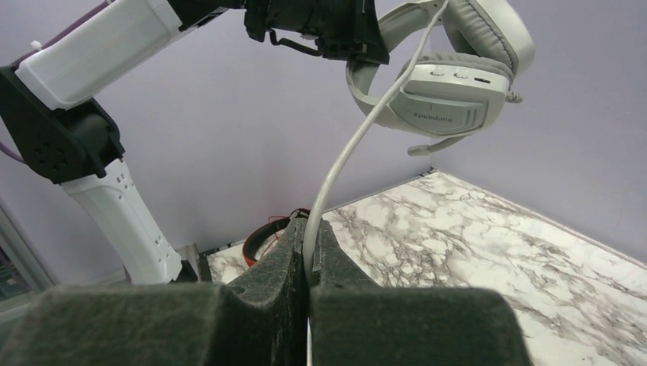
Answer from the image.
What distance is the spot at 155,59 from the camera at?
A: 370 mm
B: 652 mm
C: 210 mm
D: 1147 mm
B
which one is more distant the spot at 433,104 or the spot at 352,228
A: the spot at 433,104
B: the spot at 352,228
B
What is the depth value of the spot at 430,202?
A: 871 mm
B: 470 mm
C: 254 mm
A
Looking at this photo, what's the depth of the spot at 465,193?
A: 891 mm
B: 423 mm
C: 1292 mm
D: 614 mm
A
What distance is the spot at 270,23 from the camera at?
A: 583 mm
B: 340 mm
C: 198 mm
B
